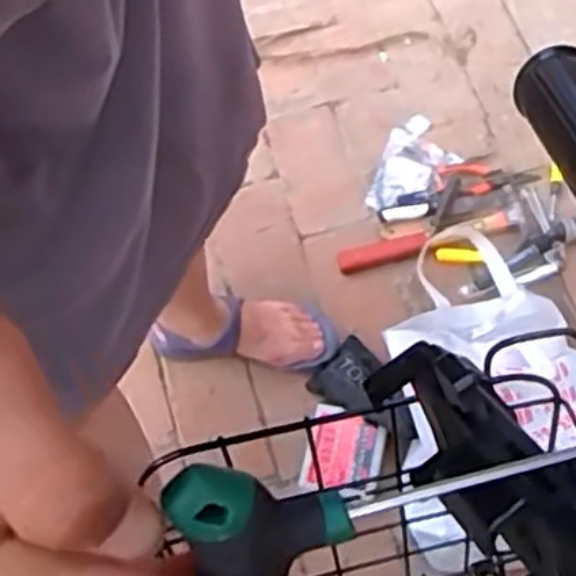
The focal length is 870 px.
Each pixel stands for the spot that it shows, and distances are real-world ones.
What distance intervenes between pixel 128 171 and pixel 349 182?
84.3 cm

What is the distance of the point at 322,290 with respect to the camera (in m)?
1.302

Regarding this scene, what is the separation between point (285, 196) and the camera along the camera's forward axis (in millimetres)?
1391

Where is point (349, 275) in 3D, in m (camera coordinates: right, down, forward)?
(0.098, -0.020, 1.317)

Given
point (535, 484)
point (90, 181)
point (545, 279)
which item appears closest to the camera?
point (535, 484)

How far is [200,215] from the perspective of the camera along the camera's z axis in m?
0.767

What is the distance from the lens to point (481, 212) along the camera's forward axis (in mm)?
1321

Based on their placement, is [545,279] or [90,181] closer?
[90,181]

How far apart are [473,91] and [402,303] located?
17.21 inches

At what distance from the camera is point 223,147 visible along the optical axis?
764 mm

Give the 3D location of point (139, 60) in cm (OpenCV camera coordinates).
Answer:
(-9.0, -14.3, 56.7)

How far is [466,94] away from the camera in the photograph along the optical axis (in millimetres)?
1468

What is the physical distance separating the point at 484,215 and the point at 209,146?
2.237 feet

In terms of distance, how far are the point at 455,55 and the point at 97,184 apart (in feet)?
3.508

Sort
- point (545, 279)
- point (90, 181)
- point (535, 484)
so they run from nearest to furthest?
point (535, 484), point (90, 181), point (545, 279)

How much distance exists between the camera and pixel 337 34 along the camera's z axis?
157.6cm

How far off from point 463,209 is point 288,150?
315mm

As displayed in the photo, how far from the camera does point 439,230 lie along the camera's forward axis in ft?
4.262

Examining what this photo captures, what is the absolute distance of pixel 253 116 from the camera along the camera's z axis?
0.804m

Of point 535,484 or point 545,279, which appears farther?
point 545,279

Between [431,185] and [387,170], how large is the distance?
0.075m

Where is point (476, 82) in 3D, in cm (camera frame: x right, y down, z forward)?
(33.5, -36.3, 149.9)
